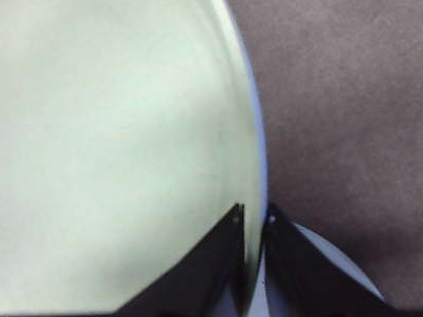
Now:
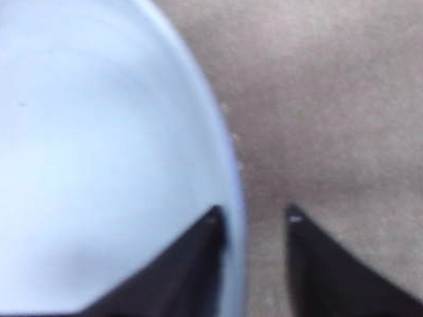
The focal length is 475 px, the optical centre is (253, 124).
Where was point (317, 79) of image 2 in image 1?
[292, 89]
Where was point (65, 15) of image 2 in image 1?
moved
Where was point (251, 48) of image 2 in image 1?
hidden
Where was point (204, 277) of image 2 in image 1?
on the gripper
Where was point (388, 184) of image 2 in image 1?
[381, 188]
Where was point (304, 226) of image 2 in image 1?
on the gripper
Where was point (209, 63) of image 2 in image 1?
hidden
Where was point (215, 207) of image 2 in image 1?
on the gripper
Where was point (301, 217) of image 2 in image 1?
on the gripper
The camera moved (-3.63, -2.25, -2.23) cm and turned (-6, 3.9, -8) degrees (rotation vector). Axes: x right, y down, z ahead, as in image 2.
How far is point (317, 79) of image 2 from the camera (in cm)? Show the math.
In image 1: (292, 89)
Lens distortion: small
With the camera's turn undone = (292, 89) rotated by (6, -3.9, 8) degrees = (268, 42)
Disparity in x = 268 - 317 = -49 px
Pixels from centre = 268 - 253 = 15 px
Depth = (focal length * move right - pixels from centre * move ahead) / disparity = (475 * (-3.63) - 15 * (-2.23)) / (-49) = (-1724.25 - (-33.45)) / (-49) = -1690.8 / (-49) = 34.5 cm
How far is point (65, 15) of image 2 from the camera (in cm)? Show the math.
In image 1: it moved, so can't triangulate
Depth by eye ~ 15.1 cm
